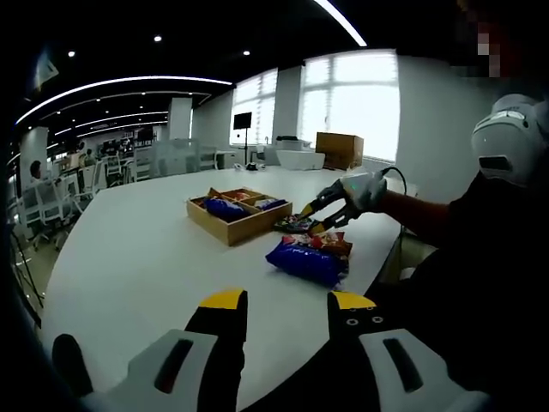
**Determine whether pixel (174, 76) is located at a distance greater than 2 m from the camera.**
yes

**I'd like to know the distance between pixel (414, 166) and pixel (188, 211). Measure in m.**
2.403 m

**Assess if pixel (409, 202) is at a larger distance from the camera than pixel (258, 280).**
yes

